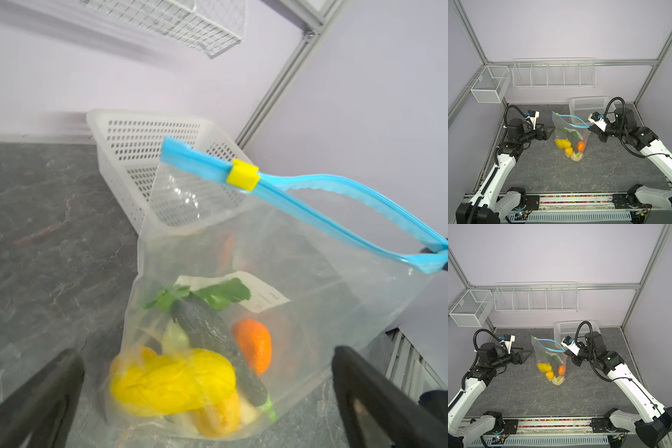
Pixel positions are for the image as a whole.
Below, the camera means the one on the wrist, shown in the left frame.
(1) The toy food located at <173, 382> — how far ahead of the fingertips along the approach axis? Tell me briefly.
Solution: 3.4 in in the pointing direction.
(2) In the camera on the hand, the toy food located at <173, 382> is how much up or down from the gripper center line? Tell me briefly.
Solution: I'd say 5.8 in down.
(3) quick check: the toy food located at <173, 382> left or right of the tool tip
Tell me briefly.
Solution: left
